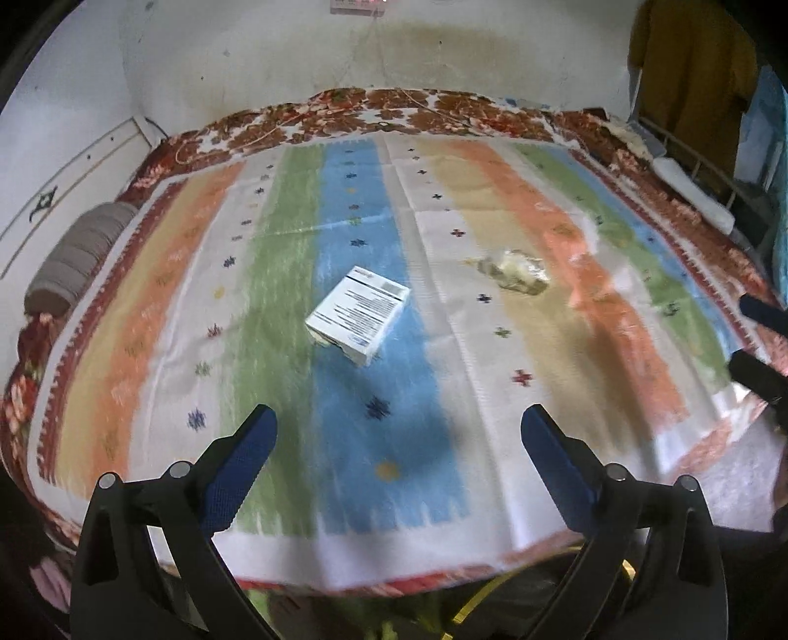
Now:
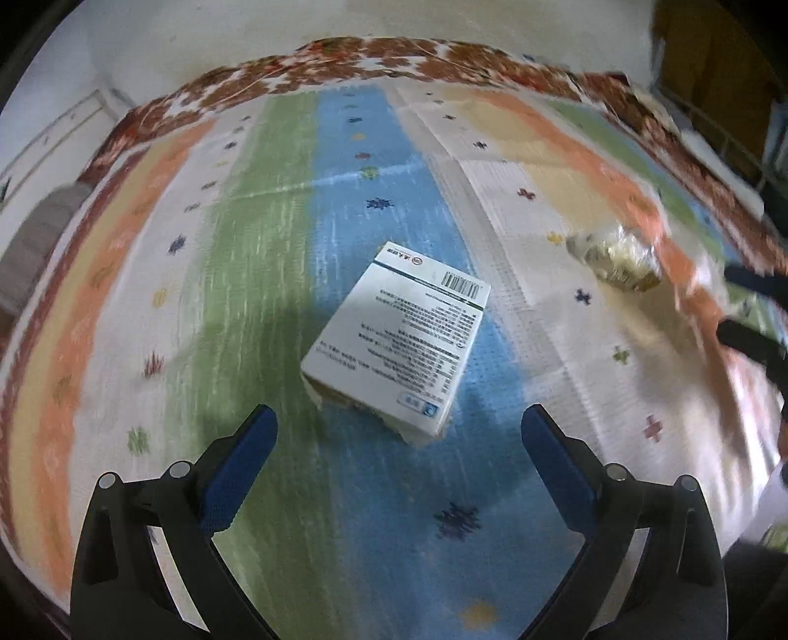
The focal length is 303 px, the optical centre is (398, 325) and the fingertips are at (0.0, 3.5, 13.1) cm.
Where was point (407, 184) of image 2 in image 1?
[377, 229]
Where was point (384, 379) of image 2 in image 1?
[344, 328]
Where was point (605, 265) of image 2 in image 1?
[502, 278]
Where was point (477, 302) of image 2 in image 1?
[399, 297]
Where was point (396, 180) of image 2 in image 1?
[371, 226]
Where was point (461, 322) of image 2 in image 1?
[387, 306]
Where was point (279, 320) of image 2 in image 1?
[295, 306]
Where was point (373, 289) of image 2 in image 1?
[344, 289]
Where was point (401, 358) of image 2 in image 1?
[353, 320]
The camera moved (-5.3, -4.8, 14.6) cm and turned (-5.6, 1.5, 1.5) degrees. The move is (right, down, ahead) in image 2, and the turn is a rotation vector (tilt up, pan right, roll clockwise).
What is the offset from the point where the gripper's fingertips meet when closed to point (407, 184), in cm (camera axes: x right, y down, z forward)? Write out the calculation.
In image 1: (377, 229)
Lens distortion: small
With the camera's turn undone = (377, 229) rotated by (5.6, -1.5, -1.5) degrees = (365, 196)
Shift in x = 365 − 407 = -42 px
Pixels from centre = 365 − 398 = -33 px
Depth = (focal length × move right − pixels from centre × move ahead) ÷ shift = (303 × (-5.3) − (-33) × 14.6) ÷ (-42) = (-1605.9 − (-481.8)) ÷ (-42) = -1124.1 ÷ (-42) = 26.8 cm
Right of the camera ≈ 0.8 cm
Down from the camera ≈ -13.4 cm
From the fingertips = (right, down, depth) − fingertips = (0.8, -13.4, 26.8) − (0.0, 3.5, 13.1) = (0.8, -16.9, 13.7) cm
Between the fingers? no
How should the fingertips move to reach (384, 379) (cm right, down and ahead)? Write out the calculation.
In image 1: (344, 328)
Lens distortion: small
With the camera's turn undone = (344, 328) rotated by (5.6, -1.5, -1.5) degrees = (335, 300)
Shift in y = 300 − 379 = -79 px
Pixels from centre = 300 − 325 = -25 px
Depth = (focal length × move down − pixels from centre × move ahead) ÷ shift = (303 × (-4.8) − (-25) × 14.6) ÷ (-79) = (-1454.4 − (-365)) ÷ (-79) = -1089.4 ÷ (-79) = 13.8 cm
Right of the camera = (x − centre x) × depth ÷ focal length = (384 − 398) × 13.8 ÷ 303 = -0.6 cm
Down from the camera = (y − centre y) × depth ÷ focal length = (379 − 325) × 13.8 ÷ 303 = 2.5 cm
From the fingertips = (right, down, depth) − fingertips = (-0.6, 2.5, 13.8) − (0.0, 3.5, 13.1) = (-0.6, -1.0, 0.7) cm
Between the fingers? maybe
